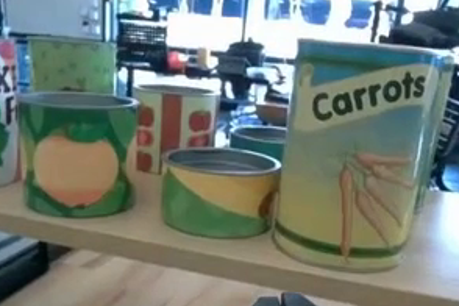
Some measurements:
Is the carrot can at (362, 120) less than 14 cm wide from edge to edge?
=> Yep.
The teal can at (252, 138): which way does the carrot can at (362, 120) have to move to get there, right or left?
=> left
would the teal can at (252, 138) travel farther from the camera or closer to it on its way to the carrot can at (362, 120)?
=> closer
